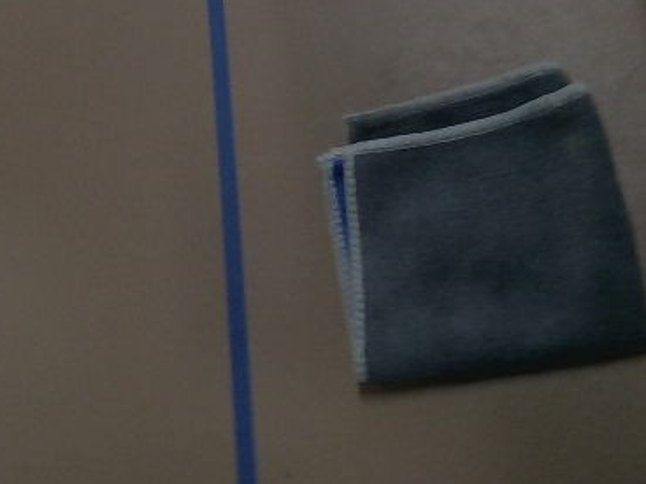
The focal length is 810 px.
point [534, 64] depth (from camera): 40.3 centimeters
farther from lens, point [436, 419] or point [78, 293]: point [78, 293]
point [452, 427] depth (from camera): 36.1 centimeters
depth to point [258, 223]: 41.8 centimeters
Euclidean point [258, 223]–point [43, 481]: 17.7 centimeters
